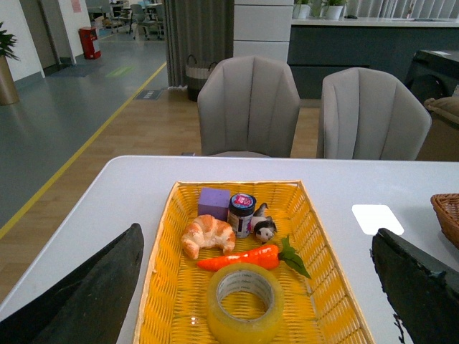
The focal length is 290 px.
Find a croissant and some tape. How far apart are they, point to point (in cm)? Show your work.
Croissant: at (208, 232), depth: about 50.8 cm
Tape: at (252, 279), depth: about 43.2 cm
Offset across the image: about 9.2 cm
Depth offset = 50.8 - 43.2 = 7.6 cm
Total distance = sqrt(offset across the image^2 + depth offset^2) = sqrt(9.2^2 + 7.6^2) = 11.9 cm
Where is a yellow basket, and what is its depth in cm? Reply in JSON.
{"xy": [323, 313], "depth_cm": 41.5}
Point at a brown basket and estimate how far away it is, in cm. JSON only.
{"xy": [445, 203], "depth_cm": 59.6}
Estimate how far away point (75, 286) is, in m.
0.069
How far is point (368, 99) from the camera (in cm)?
116.2
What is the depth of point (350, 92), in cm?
114.0
